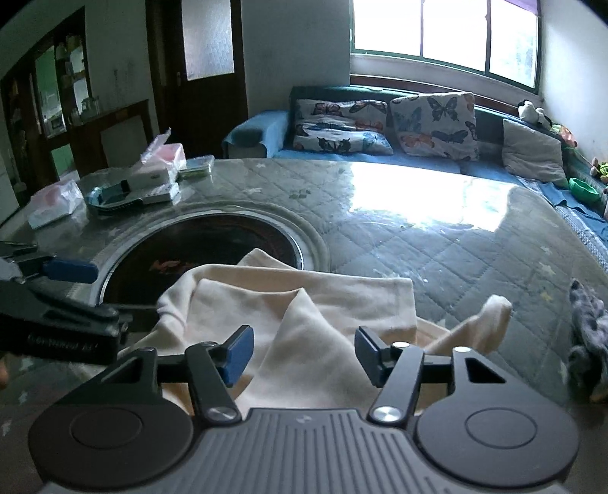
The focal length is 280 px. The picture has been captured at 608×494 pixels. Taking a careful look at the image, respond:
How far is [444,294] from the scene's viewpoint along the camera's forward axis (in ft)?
0.816

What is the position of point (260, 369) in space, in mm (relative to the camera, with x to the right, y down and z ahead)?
(-29, 69, 172)

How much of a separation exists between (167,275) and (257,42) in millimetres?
2088

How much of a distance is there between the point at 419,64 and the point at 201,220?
2.613 m

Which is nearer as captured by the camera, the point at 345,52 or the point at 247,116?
the point at 345,52

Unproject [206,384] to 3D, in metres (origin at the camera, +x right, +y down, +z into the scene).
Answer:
(-0.026, 0.032, 0.068)

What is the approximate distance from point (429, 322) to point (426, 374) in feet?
0.484

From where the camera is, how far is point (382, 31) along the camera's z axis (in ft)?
6.243

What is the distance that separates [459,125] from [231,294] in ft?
6.392

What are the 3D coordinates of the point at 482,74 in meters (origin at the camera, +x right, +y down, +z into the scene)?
(1.742, -1.854, 1.886)

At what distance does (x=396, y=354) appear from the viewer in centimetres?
9.0

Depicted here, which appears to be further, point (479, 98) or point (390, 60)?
point (390, 60)

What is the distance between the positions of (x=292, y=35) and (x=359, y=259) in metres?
2.042

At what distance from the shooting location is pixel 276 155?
1444 millimetres

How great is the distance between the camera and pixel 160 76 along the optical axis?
1.799 m

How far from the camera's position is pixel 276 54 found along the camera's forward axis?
5.356 feet

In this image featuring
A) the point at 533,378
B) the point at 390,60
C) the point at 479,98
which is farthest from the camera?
the point at 390,60

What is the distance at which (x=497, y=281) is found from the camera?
259 millimetres

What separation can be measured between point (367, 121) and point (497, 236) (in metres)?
1.599

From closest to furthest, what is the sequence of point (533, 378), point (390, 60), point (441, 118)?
point (533, 378), point (441, 118), point (390, 60)

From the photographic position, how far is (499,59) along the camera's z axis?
5.716ft

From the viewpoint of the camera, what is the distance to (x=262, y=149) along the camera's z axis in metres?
1.268
